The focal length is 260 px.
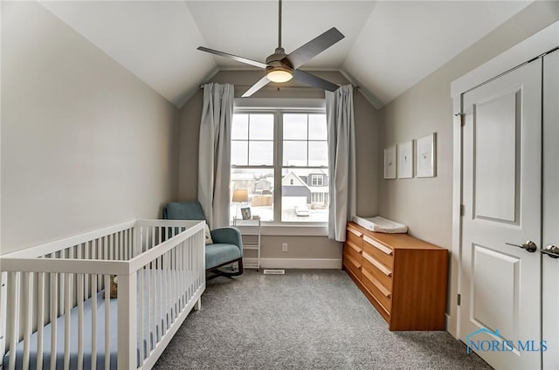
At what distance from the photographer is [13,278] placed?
128cm

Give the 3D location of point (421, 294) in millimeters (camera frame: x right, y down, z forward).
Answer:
(1188, 917, 2139)

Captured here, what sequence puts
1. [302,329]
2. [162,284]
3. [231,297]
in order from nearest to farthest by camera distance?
[162,284] → [302,329] → [231,297]

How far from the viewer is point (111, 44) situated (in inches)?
81.0

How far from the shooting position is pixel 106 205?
216 centimetres

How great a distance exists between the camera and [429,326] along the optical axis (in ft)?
7.00

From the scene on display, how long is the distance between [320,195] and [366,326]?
1.85 metres

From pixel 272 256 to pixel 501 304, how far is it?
2.51 meters

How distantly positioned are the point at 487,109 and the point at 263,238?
9.21 ft

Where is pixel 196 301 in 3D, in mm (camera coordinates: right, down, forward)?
(-775, 1095, 2400)

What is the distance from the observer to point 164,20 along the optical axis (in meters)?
2.28

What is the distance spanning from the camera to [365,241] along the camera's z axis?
2.80 metres

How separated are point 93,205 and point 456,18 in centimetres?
305

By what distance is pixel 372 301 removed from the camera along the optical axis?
2.56 metres

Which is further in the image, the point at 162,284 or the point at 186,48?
the point at 186,48

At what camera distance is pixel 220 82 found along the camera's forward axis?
3594 millimetres

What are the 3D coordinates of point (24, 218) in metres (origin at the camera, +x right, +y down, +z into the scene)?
(-1.48, 0.19, 1.48)

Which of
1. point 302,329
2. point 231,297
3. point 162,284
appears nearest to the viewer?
point 162,284

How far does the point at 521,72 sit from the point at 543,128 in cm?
36

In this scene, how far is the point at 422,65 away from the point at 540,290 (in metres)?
1.97

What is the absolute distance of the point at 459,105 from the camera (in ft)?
6.51

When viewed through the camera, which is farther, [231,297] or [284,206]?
[284,206]

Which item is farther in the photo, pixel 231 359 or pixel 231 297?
pixel 231 297
